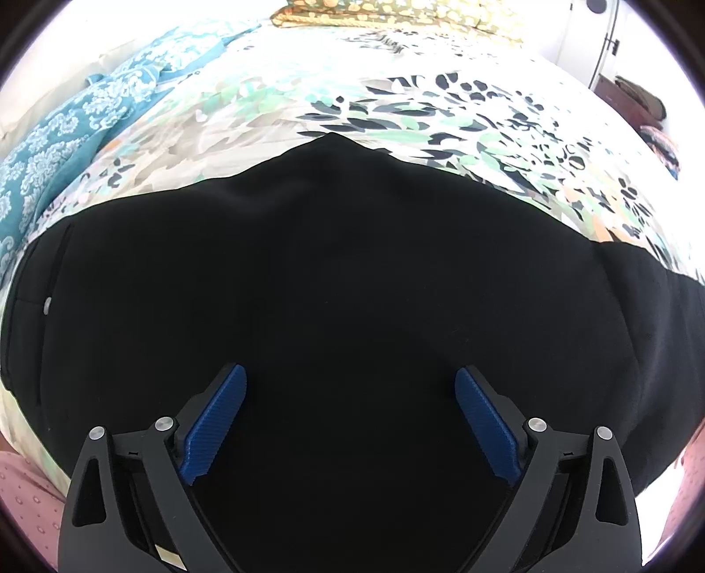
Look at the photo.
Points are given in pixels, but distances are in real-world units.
pixel (432, 79) ↔ pixel (440, 103) distance: 10.3 cm.
pixel (347, 217) to pixel (283, 275) dist: 4.4 cm.
distance from camera to pixel (432, 79): 31.6 cm.
pixel (417, 112) depth from viewpoint: 25.7 cm.
depth at pixel (440, 103): 27.3 cm.
camera-to-pixel (283, 275) distance: 12.3 cm.
how much farther pixel (394, 225) is than pixel (495, 347): 2.4 cm.
